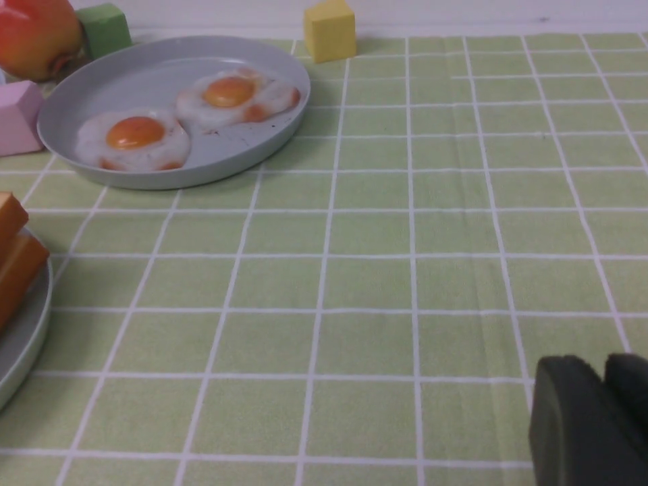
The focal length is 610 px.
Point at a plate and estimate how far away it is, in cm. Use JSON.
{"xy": [139, 76], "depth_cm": 48.7}
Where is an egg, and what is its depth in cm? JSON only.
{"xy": [133, 140], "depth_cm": 40.9}
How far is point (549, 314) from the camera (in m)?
0.295
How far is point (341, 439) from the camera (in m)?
0.253
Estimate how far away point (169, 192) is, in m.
0.384
